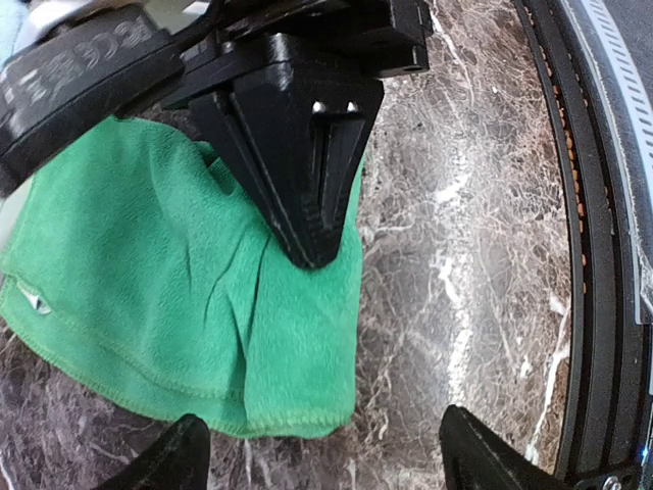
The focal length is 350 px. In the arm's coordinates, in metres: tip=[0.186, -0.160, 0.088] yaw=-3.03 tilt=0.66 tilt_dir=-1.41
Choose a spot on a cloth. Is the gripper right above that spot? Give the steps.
Cloth: pixel (153, 285)
Spot straight below the gripper: (329, 412)
Offset right in the image ≈ -0.091 m
Offset up in the image ≈ 0.052 m
Image right, in the arm's axes = (cos(yaw), sin(yaw)) = (cos(-3.03), sin(-3.03)) = (-0.994, -0.111)
Image up, in the arm's axes = (-sin(yaw), cos(yaw)) = (0.111, -0.994)
Move = offset right × image right + offset up × image up = -0.091 × (-0.994, -0.111) + 0.052 × (0.111, -0.994) = (0.096, -0.042) m
Goal = tip + move = (0.186, -0.160) + (0.096, -0.042) = (0.282, -0.202) m
Length of the move = √(0.096² + (-0.042)²) = 0.105 m
Lined up (within 0.02 m)? 0.105 ≥ 0.02, so no
